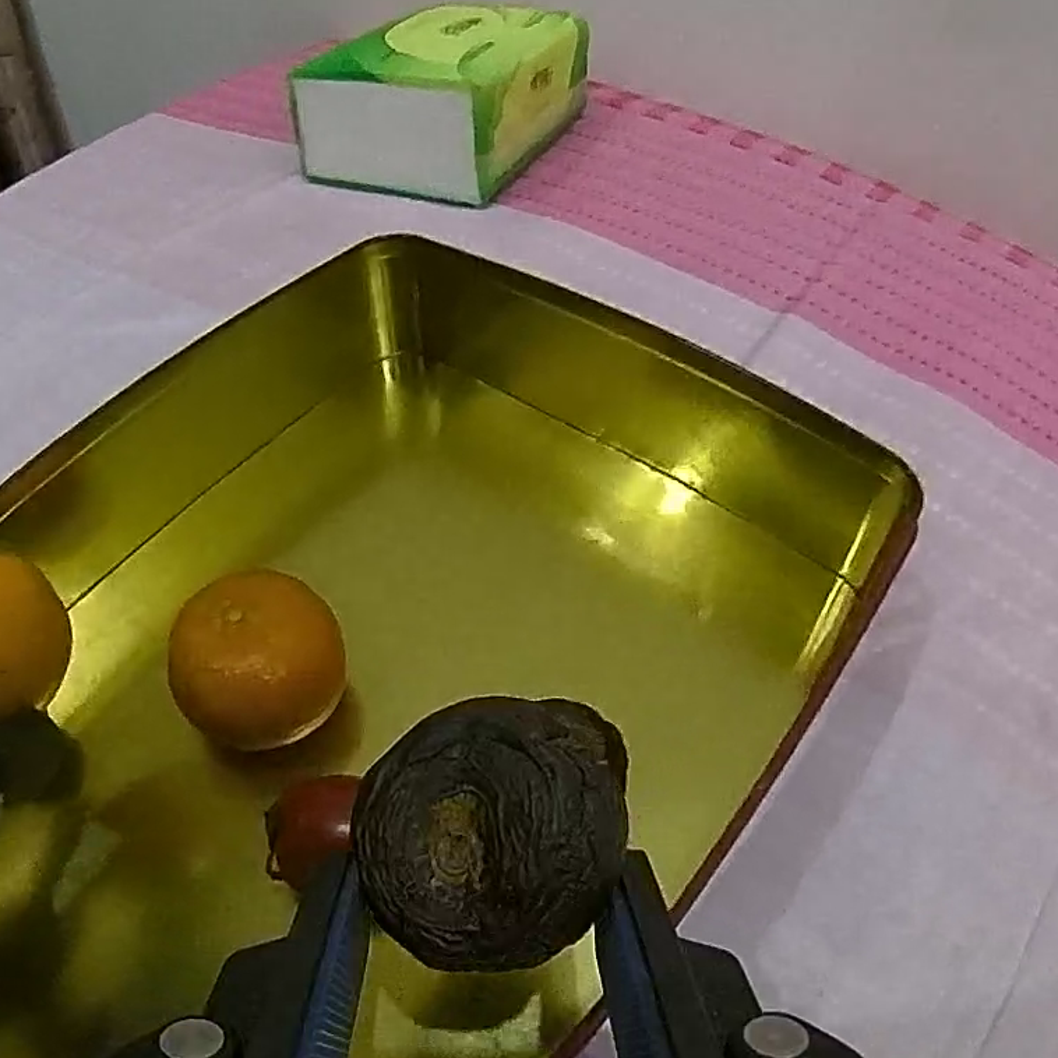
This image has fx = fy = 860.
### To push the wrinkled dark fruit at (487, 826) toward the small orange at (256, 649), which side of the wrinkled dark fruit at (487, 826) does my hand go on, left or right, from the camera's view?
right

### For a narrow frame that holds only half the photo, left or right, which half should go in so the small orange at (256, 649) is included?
left

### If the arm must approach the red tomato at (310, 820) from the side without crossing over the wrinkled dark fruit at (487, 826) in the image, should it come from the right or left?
left

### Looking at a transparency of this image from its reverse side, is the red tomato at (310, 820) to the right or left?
right

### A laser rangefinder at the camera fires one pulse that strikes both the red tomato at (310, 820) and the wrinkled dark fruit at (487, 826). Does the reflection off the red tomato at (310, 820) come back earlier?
no

